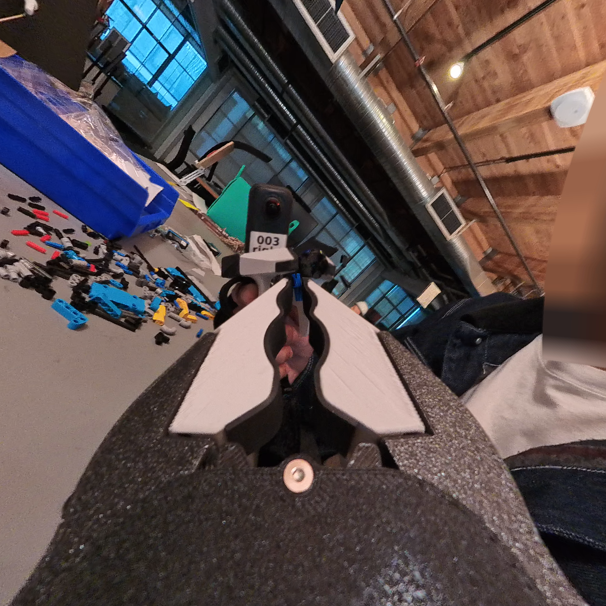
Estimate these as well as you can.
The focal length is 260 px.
What's the camera's distance to pixel (x=152, y=284)? I need it in centimeters.

~40.6 cm

What's the camera's distance to pixel (x=536, y=401)? I need it in centimeters.

~26.9 cm

What's the camera's distance to pixel (x=82, y=94)? I need it in centimeters.

~43.8 cm

What's the camera's distance to pixel (x=3, y=89)? I need it in centimeters.

~31.6 cm

What's the camera's distance to pixel (x=401, y=6)? I need it in centimeters.

~277.0 cm

What's the camera's distance to pixel (x=141, y=257)? I need it in centimeters.

~44.6 cm

